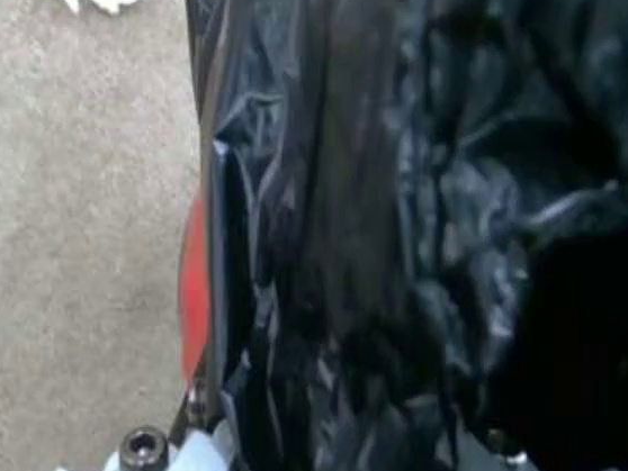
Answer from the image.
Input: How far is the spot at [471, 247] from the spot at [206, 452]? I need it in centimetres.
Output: 4.5
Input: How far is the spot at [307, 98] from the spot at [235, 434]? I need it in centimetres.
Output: 3.8
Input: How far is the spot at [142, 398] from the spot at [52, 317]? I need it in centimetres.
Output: 7.5
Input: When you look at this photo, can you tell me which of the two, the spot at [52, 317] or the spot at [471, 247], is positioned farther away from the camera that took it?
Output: spot at [52, 317]
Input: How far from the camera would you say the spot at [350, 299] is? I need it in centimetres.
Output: 7.1
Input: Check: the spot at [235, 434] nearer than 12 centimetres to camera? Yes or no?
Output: yes
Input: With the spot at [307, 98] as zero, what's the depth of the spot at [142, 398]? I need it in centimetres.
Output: 28.9
